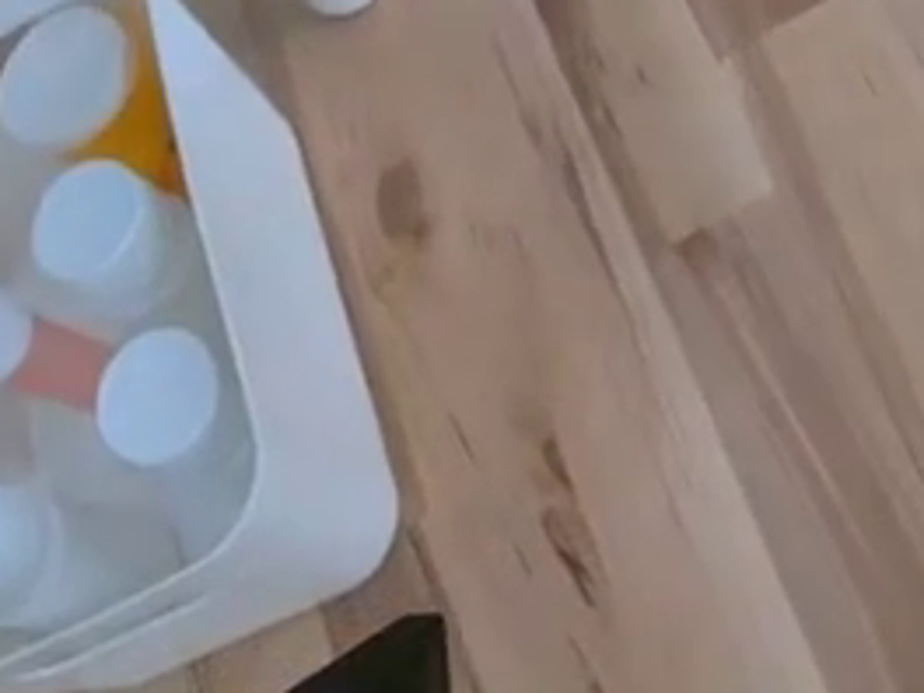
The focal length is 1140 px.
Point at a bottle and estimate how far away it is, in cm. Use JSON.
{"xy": [15, 561], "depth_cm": 29.7}
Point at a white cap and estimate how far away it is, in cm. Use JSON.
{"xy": [68, 71], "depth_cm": 33.0}
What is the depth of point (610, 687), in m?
0.31
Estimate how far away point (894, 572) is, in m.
0.29
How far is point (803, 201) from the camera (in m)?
0.32
